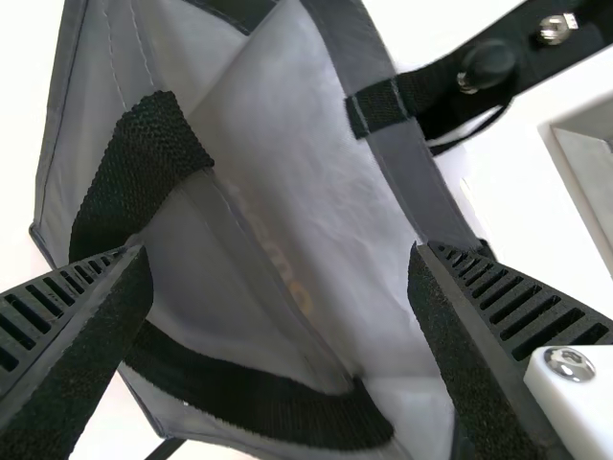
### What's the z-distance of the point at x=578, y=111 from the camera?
0.314 m.

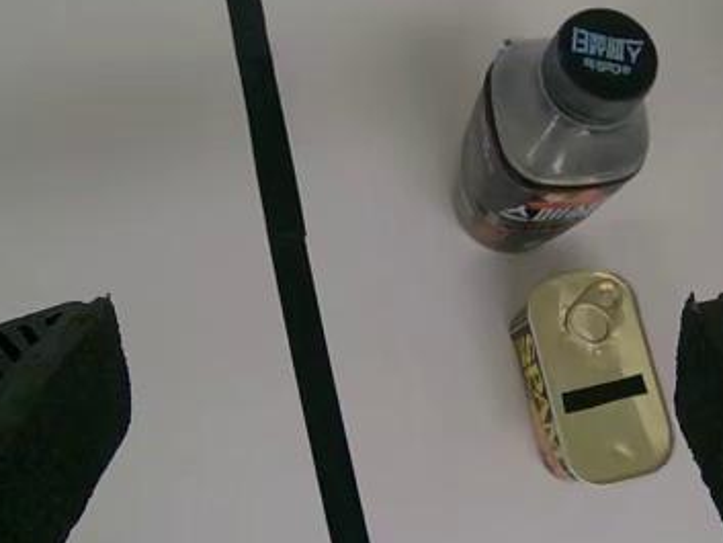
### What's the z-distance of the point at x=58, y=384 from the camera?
0.100 m.

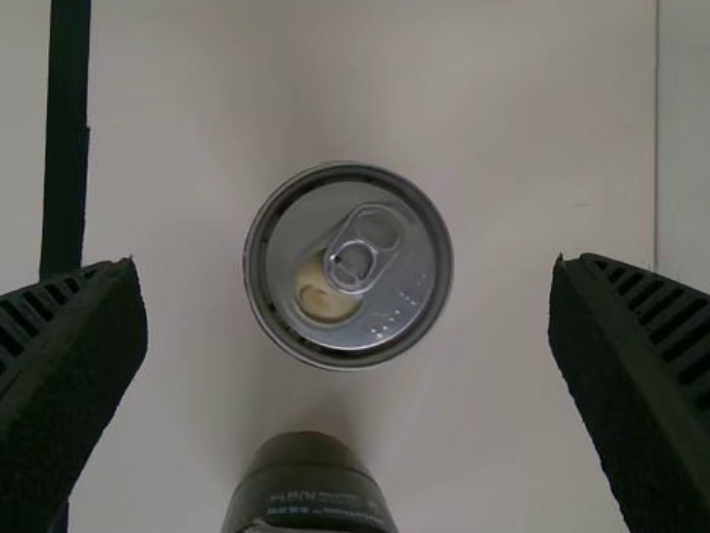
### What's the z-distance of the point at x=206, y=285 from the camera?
0.301 m.

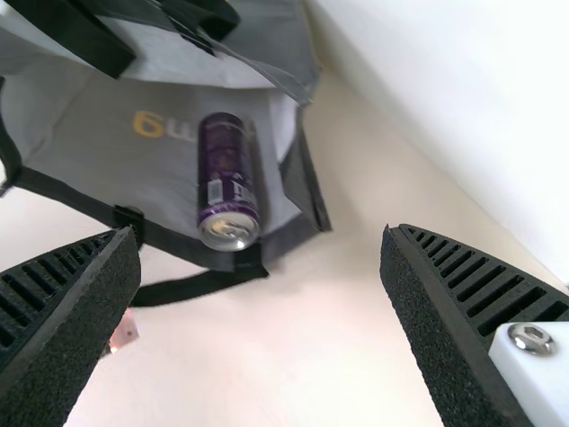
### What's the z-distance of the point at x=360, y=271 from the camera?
0.359 m.

